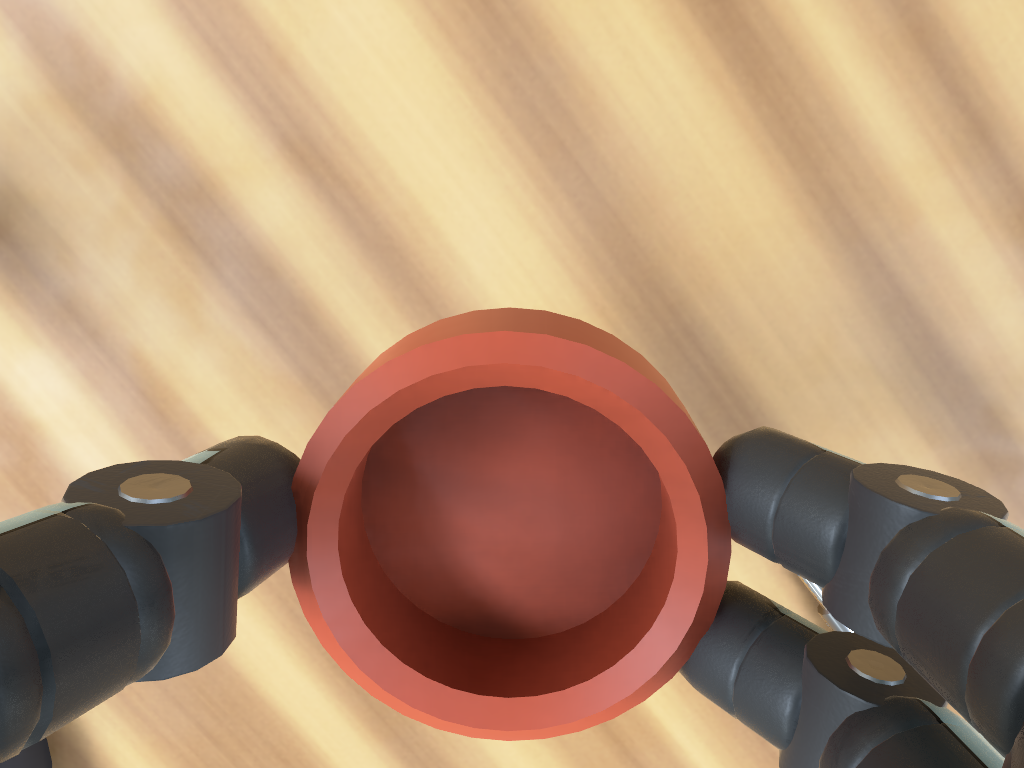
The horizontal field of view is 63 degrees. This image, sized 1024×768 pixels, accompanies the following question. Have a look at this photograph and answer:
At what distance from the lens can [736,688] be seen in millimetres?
139

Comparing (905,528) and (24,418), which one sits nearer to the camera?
(905,528)

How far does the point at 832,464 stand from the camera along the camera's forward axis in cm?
13.0

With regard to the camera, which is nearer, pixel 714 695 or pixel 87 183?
pixel 714 695

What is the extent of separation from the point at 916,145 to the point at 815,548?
0.475ft

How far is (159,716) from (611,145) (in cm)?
23.3

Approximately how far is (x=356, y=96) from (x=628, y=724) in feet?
0.688

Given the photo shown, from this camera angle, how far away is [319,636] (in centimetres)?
14.7

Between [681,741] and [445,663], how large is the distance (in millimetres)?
149

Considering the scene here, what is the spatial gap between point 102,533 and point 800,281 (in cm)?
18.9

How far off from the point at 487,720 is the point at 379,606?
0.028 m

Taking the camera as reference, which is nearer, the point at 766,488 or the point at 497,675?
the point at 766,488

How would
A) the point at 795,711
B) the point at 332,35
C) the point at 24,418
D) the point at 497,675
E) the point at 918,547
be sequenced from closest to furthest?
the point at 918,547 → the point at 795,711 → the point at 497,675 → the point at 332,35 → the point at 24,418

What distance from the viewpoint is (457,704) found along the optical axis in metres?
0.149

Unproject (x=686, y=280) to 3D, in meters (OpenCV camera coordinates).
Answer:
(0.049, -0.029, 0.234)

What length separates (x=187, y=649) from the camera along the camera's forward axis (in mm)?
119

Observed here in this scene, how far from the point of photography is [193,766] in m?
0.283

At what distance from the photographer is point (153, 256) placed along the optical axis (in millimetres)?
239

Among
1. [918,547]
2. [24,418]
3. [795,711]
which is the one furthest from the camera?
[24,418]

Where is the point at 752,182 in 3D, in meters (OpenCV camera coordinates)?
(0.065, -0.055, 0.227)

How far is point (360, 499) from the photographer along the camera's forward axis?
0.526 feet

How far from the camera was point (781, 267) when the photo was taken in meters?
0.232

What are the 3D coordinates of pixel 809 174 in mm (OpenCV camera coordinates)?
(80, -57, 225)
